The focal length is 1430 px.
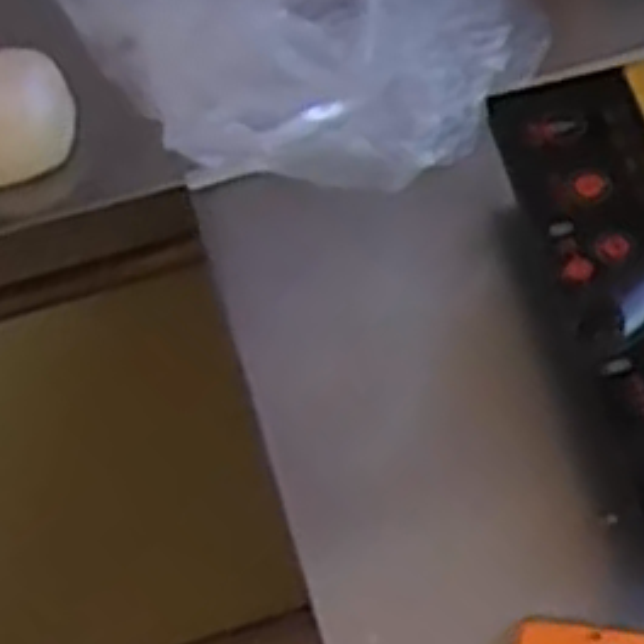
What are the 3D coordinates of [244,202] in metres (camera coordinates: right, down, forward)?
(-0.045, -0.070, 0.842)

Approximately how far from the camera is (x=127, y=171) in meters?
0.90

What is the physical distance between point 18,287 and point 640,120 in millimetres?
403

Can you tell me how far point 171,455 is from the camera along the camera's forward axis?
1.19 m

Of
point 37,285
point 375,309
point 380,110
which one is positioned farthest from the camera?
point 37,285

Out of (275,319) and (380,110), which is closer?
(380,110)

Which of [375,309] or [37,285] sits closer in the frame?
[375,309]

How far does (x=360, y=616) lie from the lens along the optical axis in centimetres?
68.1

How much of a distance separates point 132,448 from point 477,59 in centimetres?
54.3

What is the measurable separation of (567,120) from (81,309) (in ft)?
1.30

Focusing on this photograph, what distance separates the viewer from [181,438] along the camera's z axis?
3.868 feet

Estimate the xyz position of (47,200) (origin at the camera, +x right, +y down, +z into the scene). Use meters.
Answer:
(-0.165, -0.073, 0.882)

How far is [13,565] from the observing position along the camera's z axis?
1.23 metres

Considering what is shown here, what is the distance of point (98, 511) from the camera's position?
1219 millimetres

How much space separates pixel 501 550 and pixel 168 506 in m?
0.60

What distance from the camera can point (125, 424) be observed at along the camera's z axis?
3.736ft

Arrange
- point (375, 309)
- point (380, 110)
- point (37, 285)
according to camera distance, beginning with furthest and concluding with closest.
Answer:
point (37, 285), point (375, 309), point (380, 110)

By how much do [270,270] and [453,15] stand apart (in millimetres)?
184

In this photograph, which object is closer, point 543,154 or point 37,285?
point 543,154

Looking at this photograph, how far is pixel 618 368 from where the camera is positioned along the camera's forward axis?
0.67m

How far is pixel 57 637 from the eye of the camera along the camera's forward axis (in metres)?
1.32

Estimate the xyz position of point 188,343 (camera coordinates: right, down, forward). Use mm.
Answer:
(-99, 16, 1086)

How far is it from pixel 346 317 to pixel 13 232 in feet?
0.70
